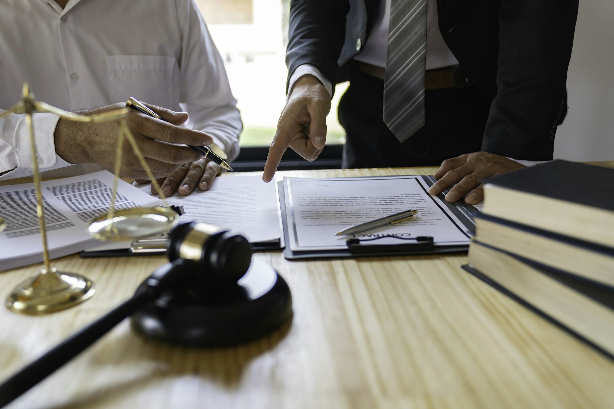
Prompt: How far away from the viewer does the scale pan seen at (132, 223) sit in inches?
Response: About 20.4 inches from the camera.

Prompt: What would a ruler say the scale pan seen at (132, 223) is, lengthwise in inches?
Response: 3.2 inches.

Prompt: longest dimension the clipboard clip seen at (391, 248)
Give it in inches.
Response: I'd guess 3.6 inches.

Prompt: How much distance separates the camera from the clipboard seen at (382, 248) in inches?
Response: 24.3 inches, roughly.

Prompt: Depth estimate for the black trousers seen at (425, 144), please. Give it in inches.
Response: Close to 44.6 inches.

